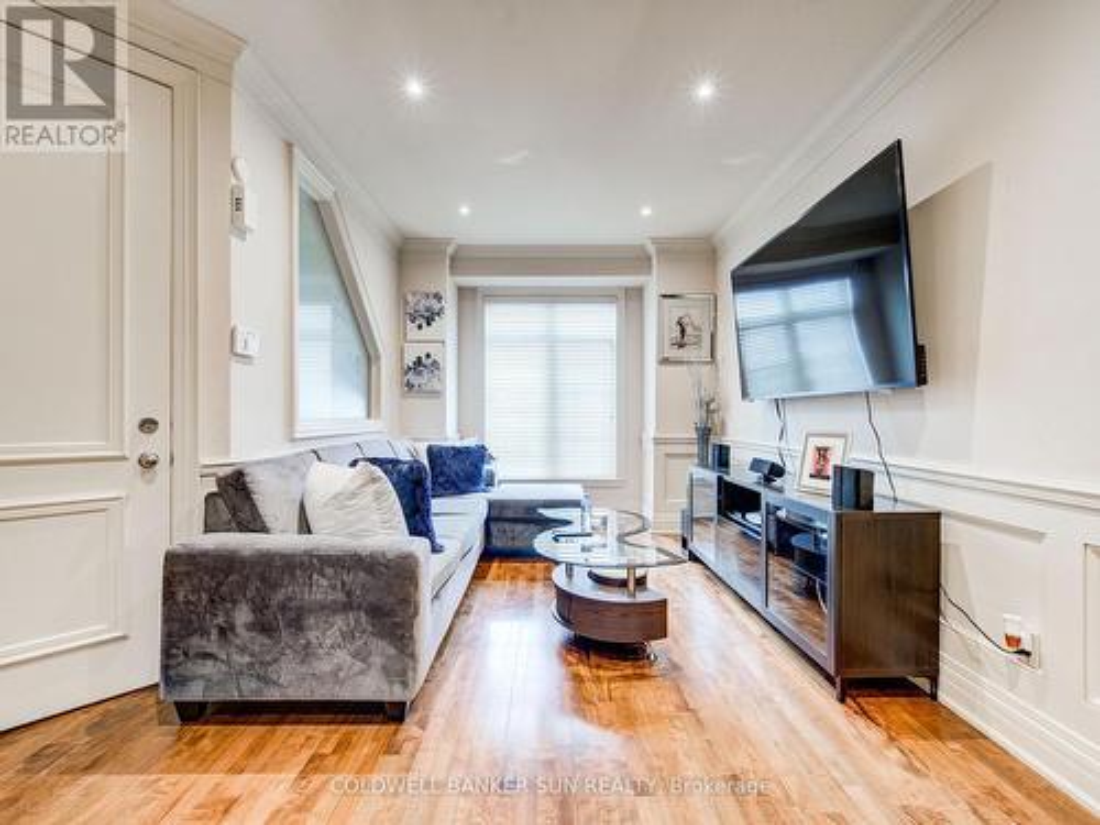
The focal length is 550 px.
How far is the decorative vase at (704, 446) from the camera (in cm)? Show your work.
Edge pixels: (703, 425), (702, 466)
Real span ≈ 33.3 cm
Apparent span = √((703 - 702)² + (466 - 425)²) = 41 px
Distance = focal length × real span / apparent span = 550 × 33.3 / 41 = 446.7 cm
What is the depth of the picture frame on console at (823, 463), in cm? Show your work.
Edge pixels: (823, 432), (823, 494)
Real span ≈ 29.3 cm
Apparent span = 494 - 432 = 62 px
Distance = focal length × real span / apparent span = 550 × 29.3 / 62 = 259.9 cm
